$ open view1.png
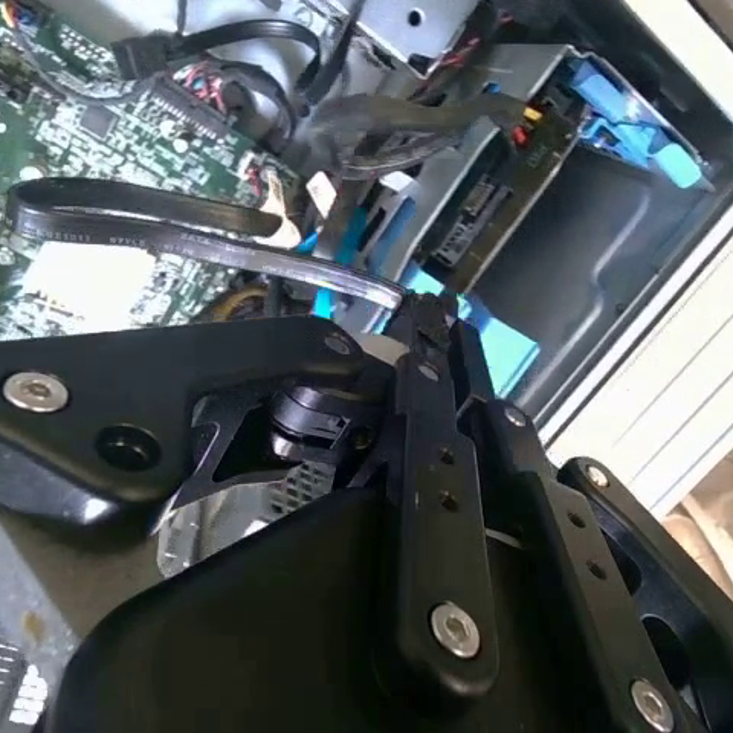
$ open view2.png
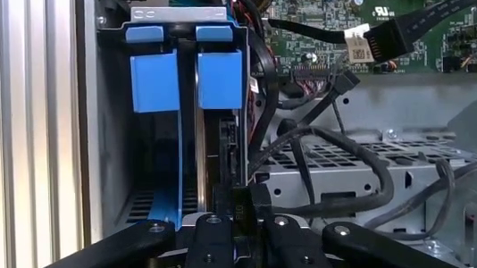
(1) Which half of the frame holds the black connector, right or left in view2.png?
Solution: right
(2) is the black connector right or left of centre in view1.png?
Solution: left
